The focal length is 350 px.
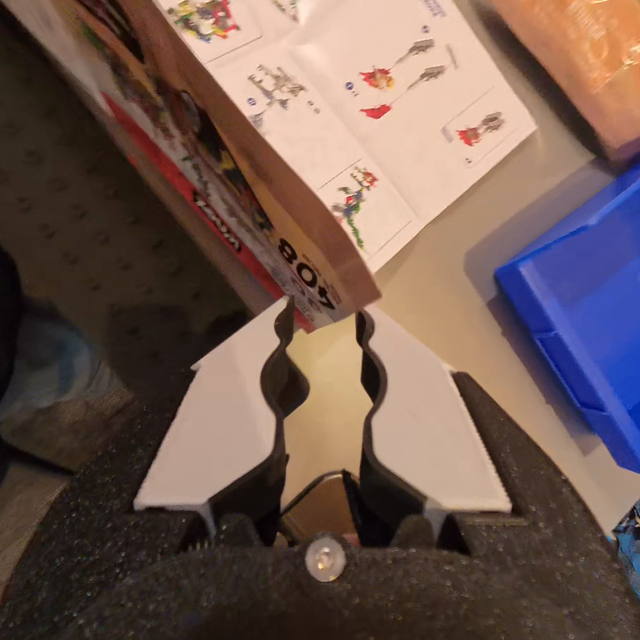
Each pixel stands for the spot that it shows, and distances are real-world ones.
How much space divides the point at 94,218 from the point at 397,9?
11.40 inches

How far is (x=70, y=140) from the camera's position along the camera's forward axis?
0.242 m

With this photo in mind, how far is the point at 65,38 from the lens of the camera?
0.194 m

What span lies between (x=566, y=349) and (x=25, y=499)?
1.385 metres

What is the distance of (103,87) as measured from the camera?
204 millimetres

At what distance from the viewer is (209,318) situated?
247 mm

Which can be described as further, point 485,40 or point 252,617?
point 485,40

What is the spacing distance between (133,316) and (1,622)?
0.211 m

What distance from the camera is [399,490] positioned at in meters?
0.066

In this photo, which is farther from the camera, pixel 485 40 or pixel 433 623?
pixel 485 40

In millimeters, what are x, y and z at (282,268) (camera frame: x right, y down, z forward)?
(-20, -26, 185)

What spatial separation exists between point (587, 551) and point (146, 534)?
73 millimetres

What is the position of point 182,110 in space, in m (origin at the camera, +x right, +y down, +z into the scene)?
(-0.056, -0.085, 0.149)

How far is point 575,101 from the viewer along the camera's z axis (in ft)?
1.011

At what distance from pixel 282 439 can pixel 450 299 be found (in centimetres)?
25.7

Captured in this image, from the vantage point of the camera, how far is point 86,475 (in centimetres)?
6.6

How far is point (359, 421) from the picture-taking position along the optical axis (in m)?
0.276

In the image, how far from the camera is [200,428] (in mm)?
76

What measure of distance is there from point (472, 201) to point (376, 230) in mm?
96

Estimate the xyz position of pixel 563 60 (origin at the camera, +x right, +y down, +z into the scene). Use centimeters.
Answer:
(20.5, -21.5, 29.7)
